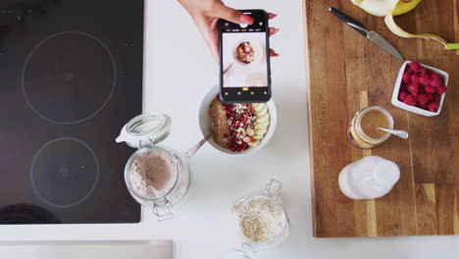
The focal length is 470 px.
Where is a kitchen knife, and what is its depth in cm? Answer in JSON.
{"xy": [368, 33], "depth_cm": 96.9}
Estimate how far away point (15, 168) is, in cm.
96.0
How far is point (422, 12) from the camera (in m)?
0.99
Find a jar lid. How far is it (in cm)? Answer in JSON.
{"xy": [145, 129], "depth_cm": 90.5}
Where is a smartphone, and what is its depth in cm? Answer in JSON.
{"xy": [245, 60], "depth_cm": 89.5}
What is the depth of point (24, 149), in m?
0.97
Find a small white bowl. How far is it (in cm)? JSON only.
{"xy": [208, 124], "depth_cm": 92.9}
